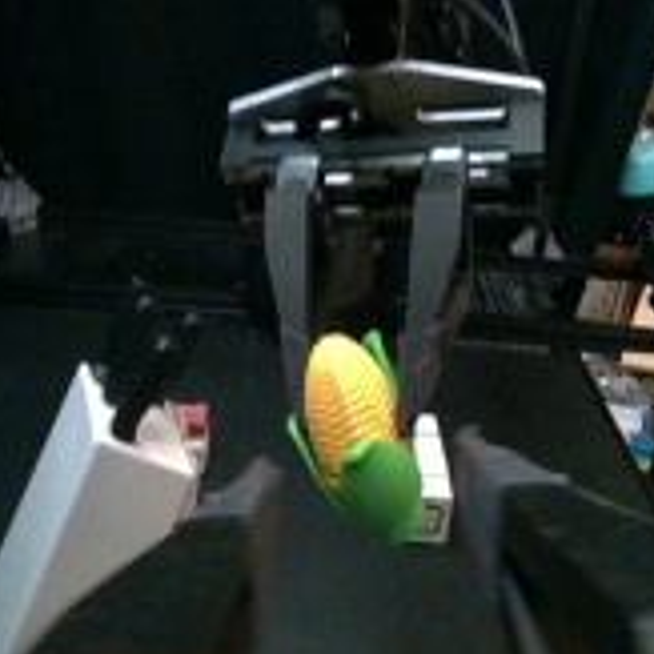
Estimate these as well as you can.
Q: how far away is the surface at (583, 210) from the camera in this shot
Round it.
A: That's 84 cm.
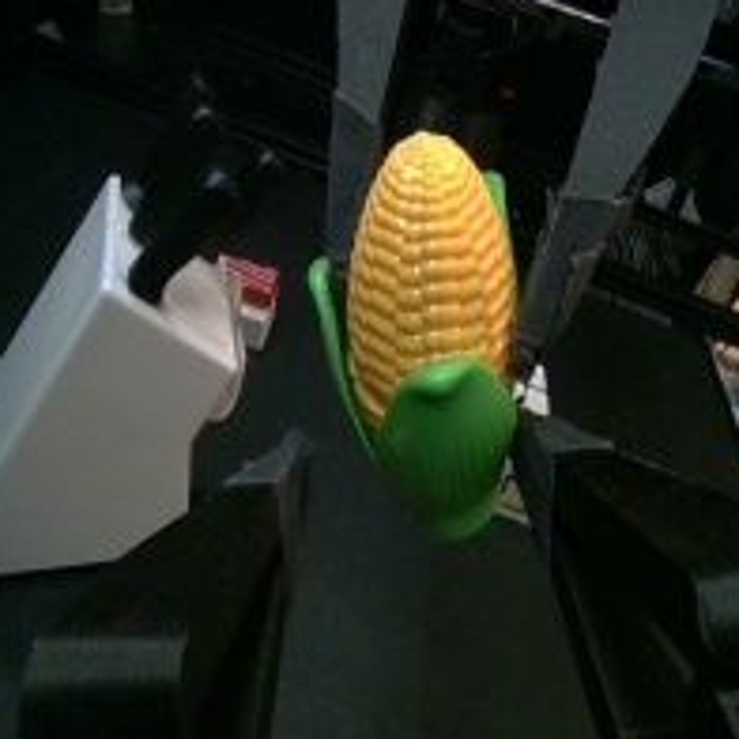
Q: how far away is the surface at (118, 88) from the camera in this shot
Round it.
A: That's 58 cm.
